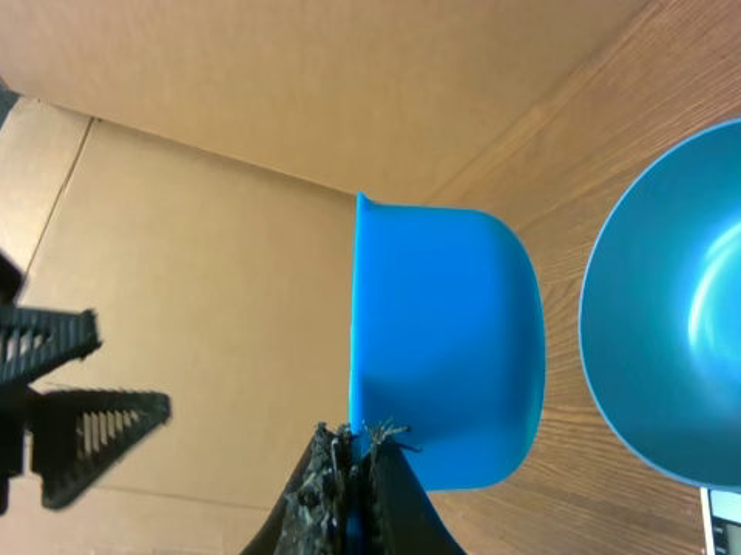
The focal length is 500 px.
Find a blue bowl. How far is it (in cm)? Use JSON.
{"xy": [721, 302], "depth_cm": 28.6}
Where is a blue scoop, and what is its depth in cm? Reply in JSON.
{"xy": [448, 372], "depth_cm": 9.4}
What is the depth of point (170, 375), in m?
0.82
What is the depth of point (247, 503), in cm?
81.8
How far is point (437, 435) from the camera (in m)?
0.09
